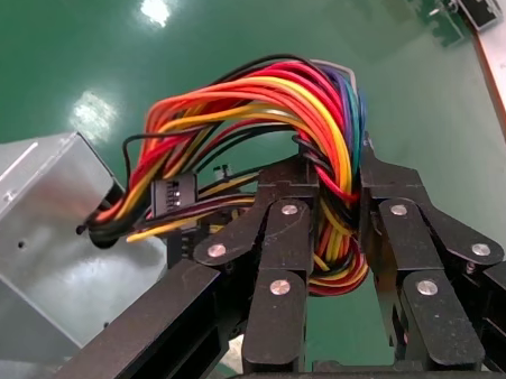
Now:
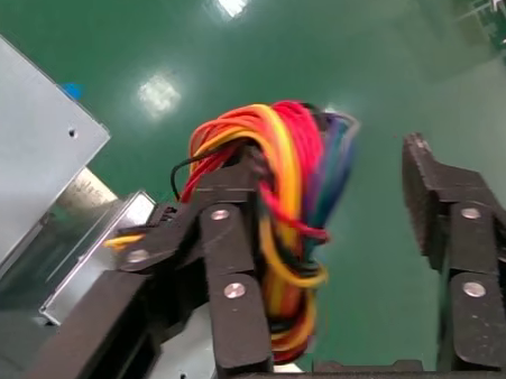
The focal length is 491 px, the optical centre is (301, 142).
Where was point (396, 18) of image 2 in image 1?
[320, 2]
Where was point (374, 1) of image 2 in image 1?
out of view
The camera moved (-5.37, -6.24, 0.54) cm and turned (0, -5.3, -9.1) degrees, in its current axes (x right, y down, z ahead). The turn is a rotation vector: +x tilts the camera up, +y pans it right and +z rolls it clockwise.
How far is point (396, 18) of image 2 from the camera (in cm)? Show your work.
In image 1: (320, 2)
Lens distortion: small
Corrected for the turn = (320, 2) rotated by (0, 5.3, 9.1) degrees = (388, 9)
Shift in y = 9 - 18 = -9 px, too small to triangulate
Depth: about 335.9 cm
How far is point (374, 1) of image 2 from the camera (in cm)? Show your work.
In image 1: out of view, so can't triangulate
Depth: about 311.9 cm
